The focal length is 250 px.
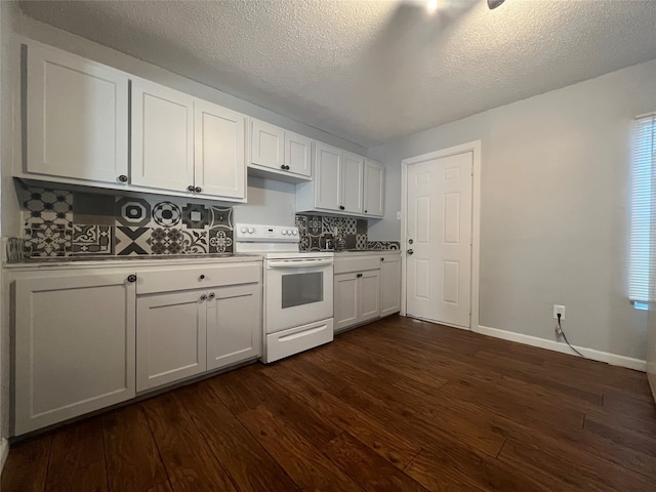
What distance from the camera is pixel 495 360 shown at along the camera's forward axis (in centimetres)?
203

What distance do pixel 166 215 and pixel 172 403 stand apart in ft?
4.41

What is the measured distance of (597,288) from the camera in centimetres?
204

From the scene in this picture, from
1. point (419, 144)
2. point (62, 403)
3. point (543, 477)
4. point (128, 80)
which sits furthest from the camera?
point (419, 144)

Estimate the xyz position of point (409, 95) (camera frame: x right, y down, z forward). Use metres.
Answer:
(0.77, -1.41, 2.37)

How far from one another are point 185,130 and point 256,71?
30.7 inches

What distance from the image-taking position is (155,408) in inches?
55.9

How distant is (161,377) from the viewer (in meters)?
1.51

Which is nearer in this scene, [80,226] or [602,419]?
[602,419]

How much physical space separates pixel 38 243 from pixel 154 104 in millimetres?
1120

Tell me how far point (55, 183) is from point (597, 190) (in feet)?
12.6

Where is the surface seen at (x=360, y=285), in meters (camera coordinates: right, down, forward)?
(0.36, 0.44, 2.78)

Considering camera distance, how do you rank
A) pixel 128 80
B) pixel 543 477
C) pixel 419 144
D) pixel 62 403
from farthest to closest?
pixel 419 144 → pixel 128 80 → pixel 62 403 → pixel 543 477

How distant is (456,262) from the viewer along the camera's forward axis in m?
2.85

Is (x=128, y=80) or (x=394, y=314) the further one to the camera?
(x=394, y=314)

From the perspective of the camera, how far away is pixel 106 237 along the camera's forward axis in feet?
5.76

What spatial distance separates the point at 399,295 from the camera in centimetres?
333

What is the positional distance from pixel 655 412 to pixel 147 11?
3728 millimetres

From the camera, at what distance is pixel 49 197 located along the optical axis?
156 cm

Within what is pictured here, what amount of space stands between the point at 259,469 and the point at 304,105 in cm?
281

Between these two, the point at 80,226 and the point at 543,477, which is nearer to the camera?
the point at 543,477

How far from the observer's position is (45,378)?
1.18 m

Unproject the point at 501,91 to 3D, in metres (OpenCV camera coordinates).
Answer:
(1.57, -1.39, 2.27)
